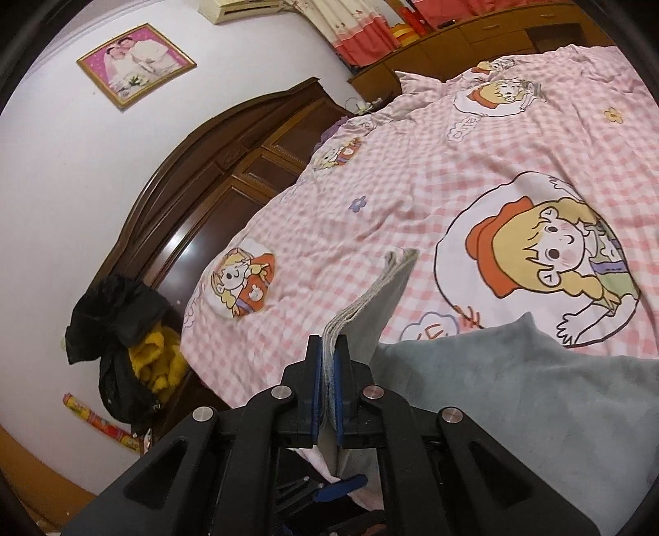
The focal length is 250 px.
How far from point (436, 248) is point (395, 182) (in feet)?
0.80

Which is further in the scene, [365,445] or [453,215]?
[453,215]

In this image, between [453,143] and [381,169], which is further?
[381,169]

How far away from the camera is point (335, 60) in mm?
1767

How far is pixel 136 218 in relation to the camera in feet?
2.71

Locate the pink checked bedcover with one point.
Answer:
(474,165)

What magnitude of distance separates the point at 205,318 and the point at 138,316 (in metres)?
0.23

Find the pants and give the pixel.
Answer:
[371,297]

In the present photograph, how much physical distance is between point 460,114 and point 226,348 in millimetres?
900

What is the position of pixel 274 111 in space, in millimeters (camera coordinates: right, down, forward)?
(-343, -1025, 1300)

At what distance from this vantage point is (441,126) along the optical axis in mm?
568

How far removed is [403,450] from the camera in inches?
2.12

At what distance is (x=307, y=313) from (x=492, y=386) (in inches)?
13.84

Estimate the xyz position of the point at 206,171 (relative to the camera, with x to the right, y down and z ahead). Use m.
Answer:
(-0.597, -0.510, 1.050)

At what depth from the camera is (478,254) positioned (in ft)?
0.99

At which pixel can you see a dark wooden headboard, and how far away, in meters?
(214, 186), 1.058 meters

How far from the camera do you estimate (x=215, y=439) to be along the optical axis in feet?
0.20

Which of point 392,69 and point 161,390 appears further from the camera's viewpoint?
point 392,69

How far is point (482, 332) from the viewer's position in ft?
0.75

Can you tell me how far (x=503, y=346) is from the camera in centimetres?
20.5
